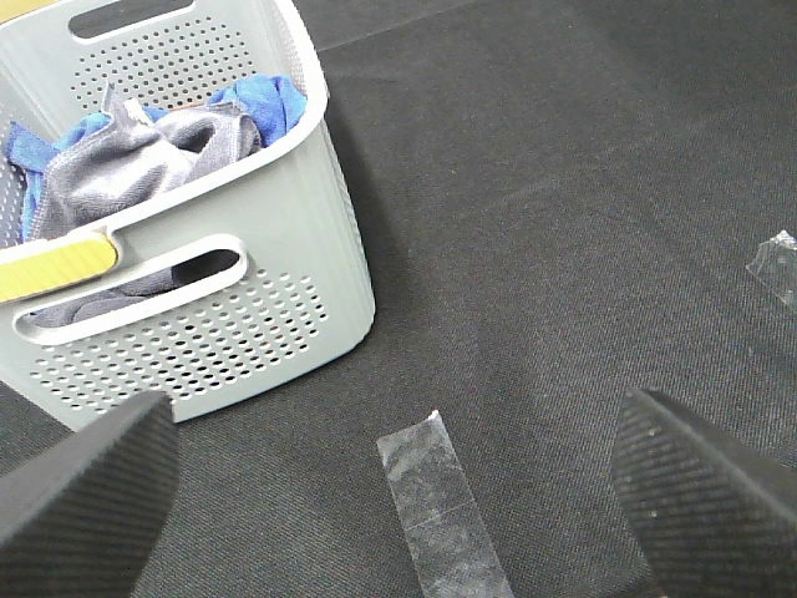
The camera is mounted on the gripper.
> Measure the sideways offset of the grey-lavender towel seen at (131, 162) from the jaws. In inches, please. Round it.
Left 7 inches.
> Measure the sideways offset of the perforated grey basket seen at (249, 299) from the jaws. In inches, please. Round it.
Left 3 inches.
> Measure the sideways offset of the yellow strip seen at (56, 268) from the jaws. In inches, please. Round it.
Left 6 inches.
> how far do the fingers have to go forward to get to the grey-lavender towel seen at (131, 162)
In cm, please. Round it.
33 centimetres.
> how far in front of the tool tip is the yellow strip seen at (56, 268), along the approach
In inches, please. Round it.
7 inches.
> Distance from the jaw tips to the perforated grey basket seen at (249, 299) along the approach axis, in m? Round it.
0.22 metres.
